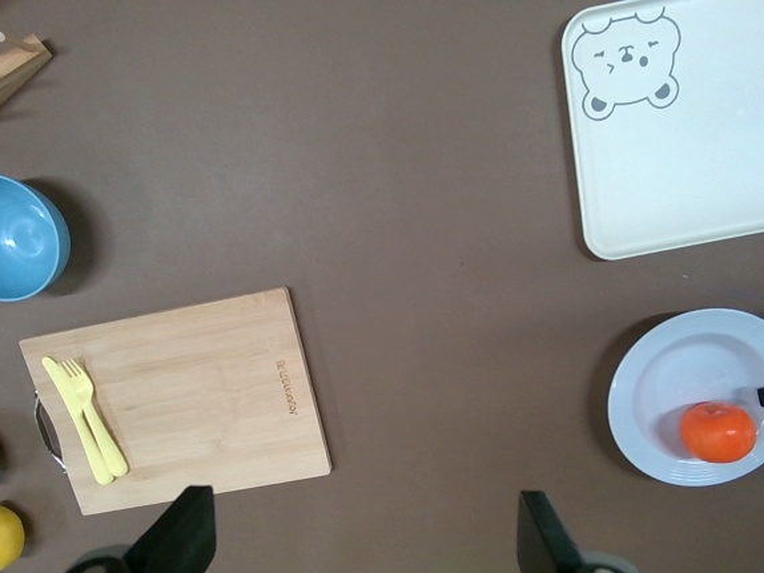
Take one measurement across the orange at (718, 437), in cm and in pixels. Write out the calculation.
Physical size ~ 6.9 cm
Edge pixels: (718, 402), (718, 461)
Size in pixels = 461 - 402 = 59 px
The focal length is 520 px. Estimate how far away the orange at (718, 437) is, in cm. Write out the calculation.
Distance = focal length * physical size / size in pixels = 520 * 6.9 / 59 = 60.8 cm
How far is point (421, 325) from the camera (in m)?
0.615
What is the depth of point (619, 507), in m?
0.664
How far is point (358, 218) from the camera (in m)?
0.589
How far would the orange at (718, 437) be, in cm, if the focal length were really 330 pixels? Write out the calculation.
Distance = focal length * physical size / size in pixels = 330 * 6.9 / 59 = 38.6 cm
